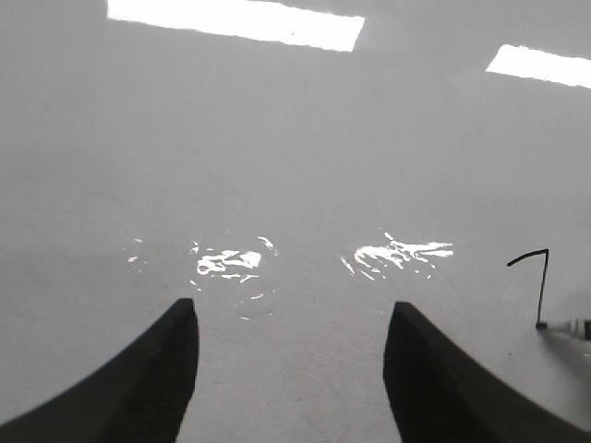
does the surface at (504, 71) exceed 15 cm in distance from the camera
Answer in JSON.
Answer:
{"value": true}
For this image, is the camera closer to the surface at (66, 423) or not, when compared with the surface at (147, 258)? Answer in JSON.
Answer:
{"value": true}
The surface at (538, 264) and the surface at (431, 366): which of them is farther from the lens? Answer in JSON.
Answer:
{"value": "surface at (538, 264)"}
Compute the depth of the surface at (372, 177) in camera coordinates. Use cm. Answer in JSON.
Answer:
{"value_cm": 28.3}
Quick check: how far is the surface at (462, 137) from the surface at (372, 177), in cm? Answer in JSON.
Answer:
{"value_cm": 7.9}
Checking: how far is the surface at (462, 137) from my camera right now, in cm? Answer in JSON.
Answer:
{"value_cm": 31.4}
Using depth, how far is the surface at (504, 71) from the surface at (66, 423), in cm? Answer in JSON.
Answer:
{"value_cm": 35.0}
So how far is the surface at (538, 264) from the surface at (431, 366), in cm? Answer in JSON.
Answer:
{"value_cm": 29.6}
